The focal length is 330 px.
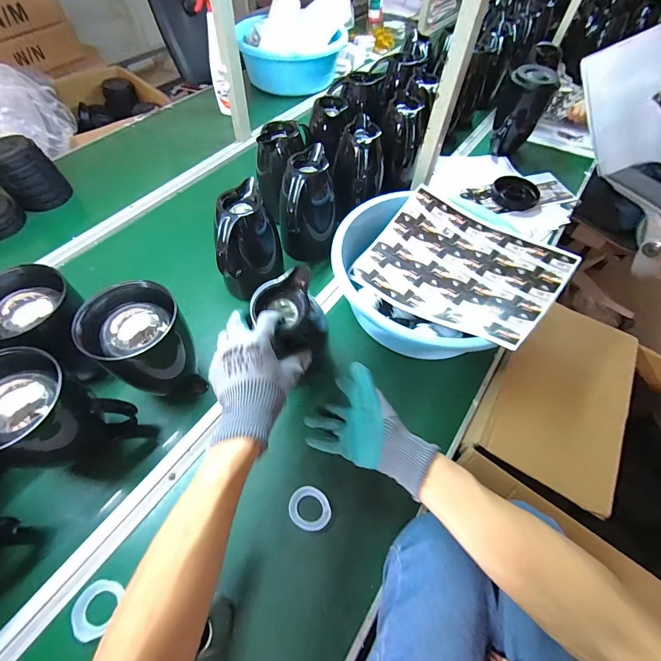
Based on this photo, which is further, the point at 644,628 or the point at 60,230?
the point at 60,230

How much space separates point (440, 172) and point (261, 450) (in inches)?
38.64

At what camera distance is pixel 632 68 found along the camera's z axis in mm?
953

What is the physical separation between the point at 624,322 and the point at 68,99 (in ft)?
9.197

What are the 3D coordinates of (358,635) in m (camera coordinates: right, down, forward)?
(0.036, 0.391, 0.417)

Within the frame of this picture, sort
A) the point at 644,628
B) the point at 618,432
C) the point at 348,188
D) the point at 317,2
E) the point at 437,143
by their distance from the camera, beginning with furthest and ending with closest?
the point at 317,2, the point at 348,188, the point at 437,143, the point at 618,432, the point at 644,628

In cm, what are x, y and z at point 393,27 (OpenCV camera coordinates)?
(29.4, -141.9, 161.0)

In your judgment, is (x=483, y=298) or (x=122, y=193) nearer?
(x=483, y=298)

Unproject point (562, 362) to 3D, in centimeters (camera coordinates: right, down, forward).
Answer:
(44.6, 6.2, 64.6)

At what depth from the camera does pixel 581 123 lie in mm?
1169

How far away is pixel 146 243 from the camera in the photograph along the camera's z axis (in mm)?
809

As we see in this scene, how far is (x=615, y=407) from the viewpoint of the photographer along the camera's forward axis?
61.0cm

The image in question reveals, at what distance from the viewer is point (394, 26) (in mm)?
1605

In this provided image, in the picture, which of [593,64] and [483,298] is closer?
[483,298]

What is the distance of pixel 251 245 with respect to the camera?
2.030 ft

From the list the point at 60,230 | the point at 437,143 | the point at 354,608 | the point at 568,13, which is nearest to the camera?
the point at 354,608

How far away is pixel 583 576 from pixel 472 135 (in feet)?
3.989

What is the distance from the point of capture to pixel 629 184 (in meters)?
1.113

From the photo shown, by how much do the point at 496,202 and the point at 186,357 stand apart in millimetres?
903

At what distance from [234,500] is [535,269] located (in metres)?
0.615

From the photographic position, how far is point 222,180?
0.860m

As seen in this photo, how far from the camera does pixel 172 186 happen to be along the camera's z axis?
2.926 ft

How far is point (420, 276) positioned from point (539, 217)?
1.652 feet
